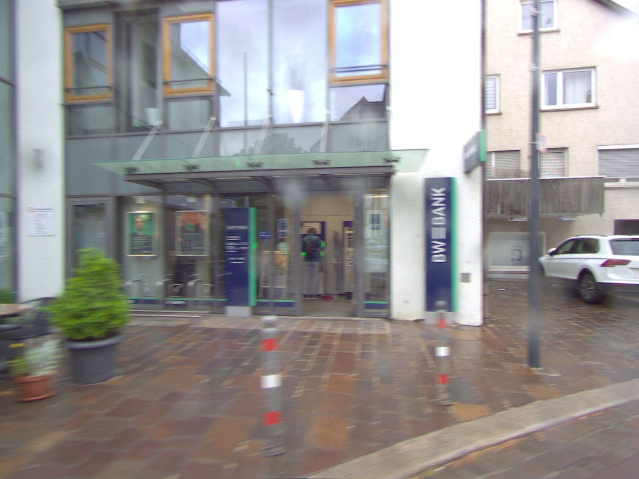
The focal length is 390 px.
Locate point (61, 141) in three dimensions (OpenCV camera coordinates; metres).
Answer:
(-5.32, -1.94, 7.93)

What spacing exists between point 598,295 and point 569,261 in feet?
3.33

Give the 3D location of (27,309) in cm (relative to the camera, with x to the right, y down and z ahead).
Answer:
(-603, 139, 790)

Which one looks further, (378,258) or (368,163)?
(378,258)

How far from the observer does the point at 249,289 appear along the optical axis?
23.7 feet

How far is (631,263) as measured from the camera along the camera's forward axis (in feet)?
29.6

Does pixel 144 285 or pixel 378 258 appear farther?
pixel 144 285

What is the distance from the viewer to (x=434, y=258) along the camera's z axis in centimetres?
679

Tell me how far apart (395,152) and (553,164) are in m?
11.6

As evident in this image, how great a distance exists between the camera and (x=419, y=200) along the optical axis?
7027 mm

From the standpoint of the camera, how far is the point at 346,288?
31.6 ft

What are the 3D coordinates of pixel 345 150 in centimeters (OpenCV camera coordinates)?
(47, -156, 721)

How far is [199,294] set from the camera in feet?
24.4

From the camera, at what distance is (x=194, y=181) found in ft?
24.7

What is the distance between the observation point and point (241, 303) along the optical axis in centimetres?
718

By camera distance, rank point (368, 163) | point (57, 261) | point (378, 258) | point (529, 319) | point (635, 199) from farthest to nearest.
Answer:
point (635, 199), point (57, 261), point (378, 258), point (368, 163), point (529, 319)

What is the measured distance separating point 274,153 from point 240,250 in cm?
184

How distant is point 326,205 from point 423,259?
427cm

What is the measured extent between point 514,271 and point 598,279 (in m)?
5.62

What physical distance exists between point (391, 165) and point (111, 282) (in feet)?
15.5

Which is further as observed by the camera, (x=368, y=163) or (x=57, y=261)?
(x=57, y=261)

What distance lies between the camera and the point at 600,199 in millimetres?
12743

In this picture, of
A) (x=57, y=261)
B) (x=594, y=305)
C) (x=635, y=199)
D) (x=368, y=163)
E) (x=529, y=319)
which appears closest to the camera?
(x=529, y=319)
